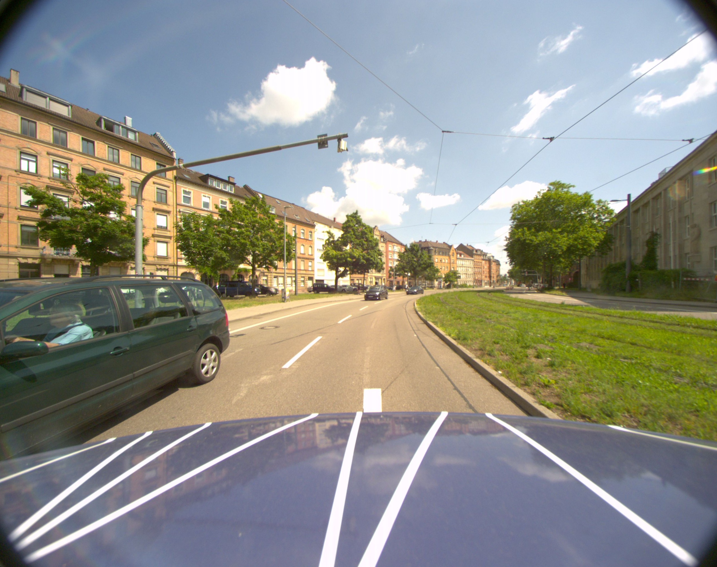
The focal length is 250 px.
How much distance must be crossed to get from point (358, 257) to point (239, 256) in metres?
16.2

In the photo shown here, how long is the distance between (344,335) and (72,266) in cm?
3443

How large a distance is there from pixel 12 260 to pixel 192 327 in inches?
1378

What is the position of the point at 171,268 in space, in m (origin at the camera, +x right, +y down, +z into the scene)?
(-25.02, -2.42, 33.51)

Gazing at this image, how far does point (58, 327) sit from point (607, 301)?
28.8 metres

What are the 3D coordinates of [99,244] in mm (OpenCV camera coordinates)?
(-16176, -2589, 15613)

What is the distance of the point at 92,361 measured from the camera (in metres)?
2.48

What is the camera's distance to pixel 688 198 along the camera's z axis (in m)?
23.2

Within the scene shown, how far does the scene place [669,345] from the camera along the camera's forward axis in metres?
5.96

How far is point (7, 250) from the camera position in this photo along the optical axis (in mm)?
22776

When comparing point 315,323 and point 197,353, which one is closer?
point 197,353

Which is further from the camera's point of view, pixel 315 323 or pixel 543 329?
pixel 315 323

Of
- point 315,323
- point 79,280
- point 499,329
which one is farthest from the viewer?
point 79,280

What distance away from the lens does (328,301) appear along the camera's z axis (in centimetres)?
2633

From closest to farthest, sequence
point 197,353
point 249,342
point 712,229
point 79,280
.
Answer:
point 197,353
point 249,342
point 712,229
point 79,280

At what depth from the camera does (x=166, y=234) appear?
3288 cm

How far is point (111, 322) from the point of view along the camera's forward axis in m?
2.87

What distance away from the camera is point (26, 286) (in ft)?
78.1

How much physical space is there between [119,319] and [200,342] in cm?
123

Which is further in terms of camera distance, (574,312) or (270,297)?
(270,297)

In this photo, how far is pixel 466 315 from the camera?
1281 cm

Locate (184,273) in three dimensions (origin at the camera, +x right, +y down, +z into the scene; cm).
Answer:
(-2434, -184, 3485)

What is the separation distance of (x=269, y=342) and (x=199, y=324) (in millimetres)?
3830
